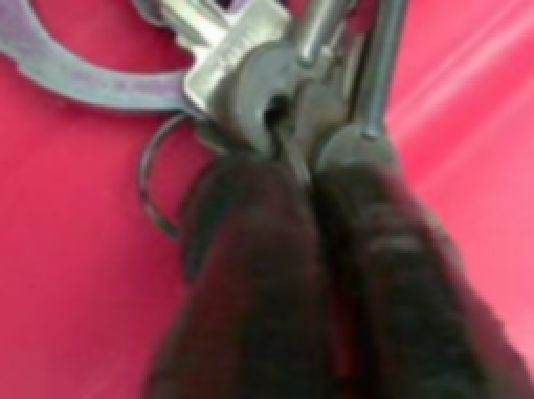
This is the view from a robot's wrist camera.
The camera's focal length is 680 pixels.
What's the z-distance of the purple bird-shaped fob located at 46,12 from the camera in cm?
11.6 cm.
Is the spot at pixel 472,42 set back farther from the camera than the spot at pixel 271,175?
Yes.
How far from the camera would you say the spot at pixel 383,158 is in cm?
10.1 cm.
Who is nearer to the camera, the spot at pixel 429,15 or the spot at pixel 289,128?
The spot at pixel 289,128.
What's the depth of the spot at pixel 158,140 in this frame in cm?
11.3 cm.
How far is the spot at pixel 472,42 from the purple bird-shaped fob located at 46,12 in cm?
7.7 cm.
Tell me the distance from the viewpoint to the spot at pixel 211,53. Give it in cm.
10.6 cm.
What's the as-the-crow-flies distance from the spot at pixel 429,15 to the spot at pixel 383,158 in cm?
3.7 cm.
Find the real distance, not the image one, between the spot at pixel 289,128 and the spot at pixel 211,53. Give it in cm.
1.8 cm.
